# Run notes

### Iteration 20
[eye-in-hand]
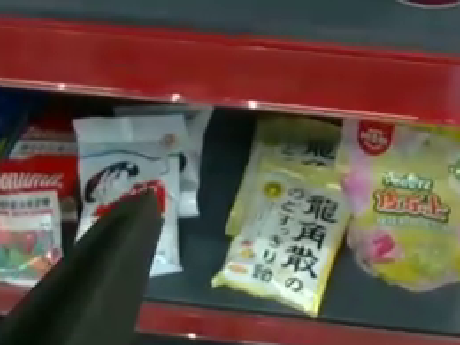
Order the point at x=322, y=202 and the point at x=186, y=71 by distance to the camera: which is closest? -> point at x=186, y=71
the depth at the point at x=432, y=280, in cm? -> 65.3
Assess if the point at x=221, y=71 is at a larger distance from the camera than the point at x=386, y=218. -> No
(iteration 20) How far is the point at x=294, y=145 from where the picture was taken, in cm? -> 78.2

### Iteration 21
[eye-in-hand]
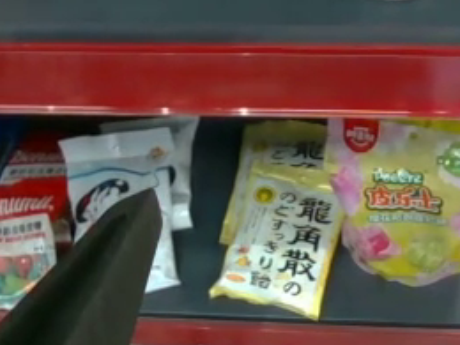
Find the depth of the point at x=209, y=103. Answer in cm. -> 33.8
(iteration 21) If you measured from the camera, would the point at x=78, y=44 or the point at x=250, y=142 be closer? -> point at x=78, y=44

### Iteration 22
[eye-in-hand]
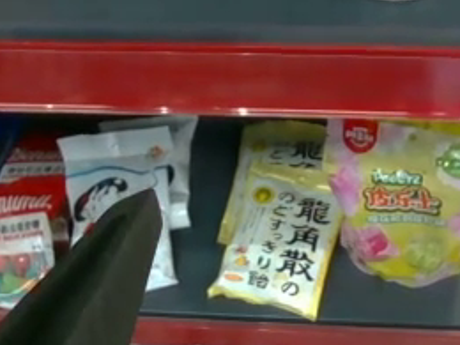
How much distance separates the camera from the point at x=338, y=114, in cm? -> 32.1
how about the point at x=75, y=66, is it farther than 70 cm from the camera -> No
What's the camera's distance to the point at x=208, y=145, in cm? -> 82.3

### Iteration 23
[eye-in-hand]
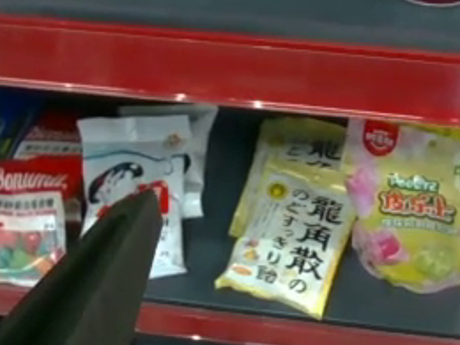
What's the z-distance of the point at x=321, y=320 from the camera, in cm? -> 65.6
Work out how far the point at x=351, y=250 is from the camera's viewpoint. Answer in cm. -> 70.1
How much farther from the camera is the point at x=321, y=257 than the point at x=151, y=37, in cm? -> 34.8
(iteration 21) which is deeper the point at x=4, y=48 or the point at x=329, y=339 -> point at x=329, y=339
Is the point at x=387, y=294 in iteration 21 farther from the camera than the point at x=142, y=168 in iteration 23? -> No
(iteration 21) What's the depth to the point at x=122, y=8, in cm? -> 34.9
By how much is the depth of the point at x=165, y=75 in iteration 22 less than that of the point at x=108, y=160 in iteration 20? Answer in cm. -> 44.9
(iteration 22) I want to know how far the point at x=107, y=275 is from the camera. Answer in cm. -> 9.9
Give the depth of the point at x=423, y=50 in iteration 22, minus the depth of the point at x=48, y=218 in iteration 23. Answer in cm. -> -47.5
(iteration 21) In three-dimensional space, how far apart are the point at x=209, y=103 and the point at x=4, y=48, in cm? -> 11.6
